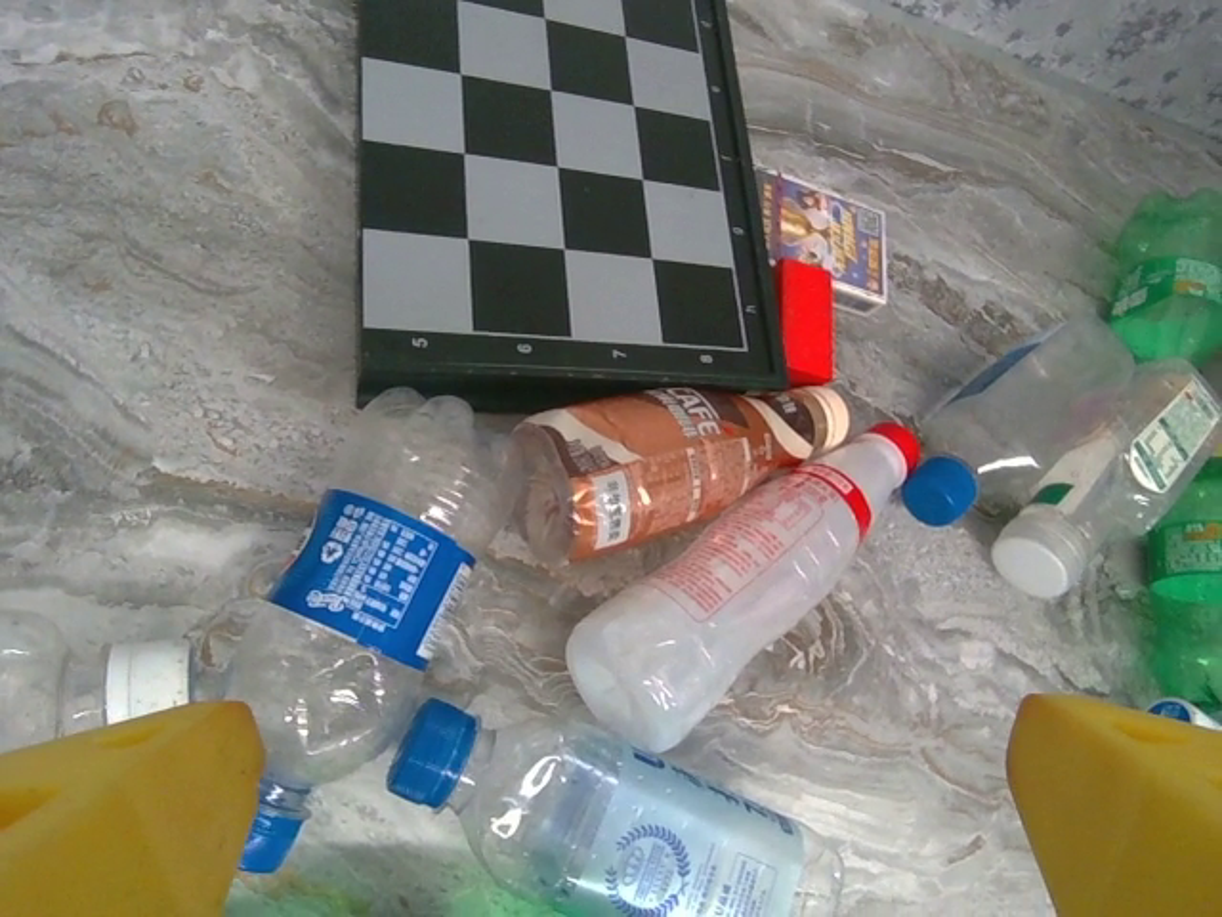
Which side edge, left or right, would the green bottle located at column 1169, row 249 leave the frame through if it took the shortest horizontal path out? right
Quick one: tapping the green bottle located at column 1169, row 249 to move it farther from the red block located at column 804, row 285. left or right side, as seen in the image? left
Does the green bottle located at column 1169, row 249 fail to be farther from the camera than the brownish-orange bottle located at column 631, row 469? no
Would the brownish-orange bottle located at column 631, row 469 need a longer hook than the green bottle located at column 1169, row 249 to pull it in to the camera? no
